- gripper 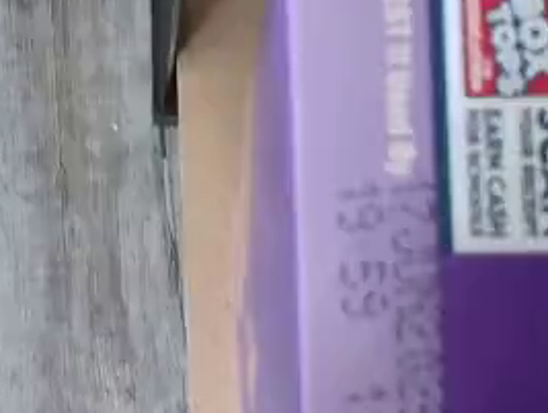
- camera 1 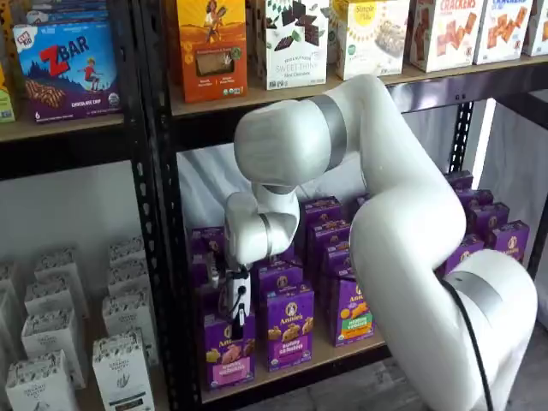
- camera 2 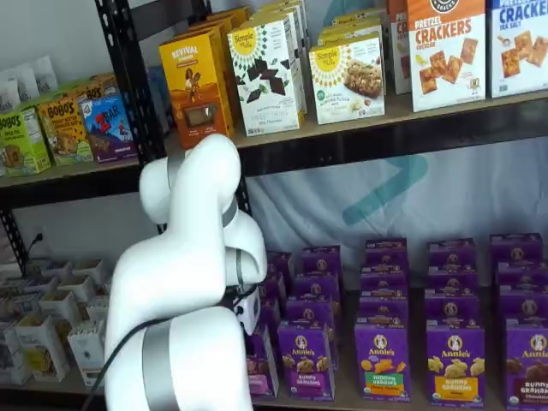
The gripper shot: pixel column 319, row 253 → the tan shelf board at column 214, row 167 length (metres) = 0.201
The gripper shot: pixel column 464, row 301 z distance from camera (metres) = 0.110
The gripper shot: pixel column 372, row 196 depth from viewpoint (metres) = 0.110
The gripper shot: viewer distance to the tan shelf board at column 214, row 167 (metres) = 0.310
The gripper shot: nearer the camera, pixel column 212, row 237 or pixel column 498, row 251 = pixel column 498, row 251
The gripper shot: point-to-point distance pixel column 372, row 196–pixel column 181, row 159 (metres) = 0.205
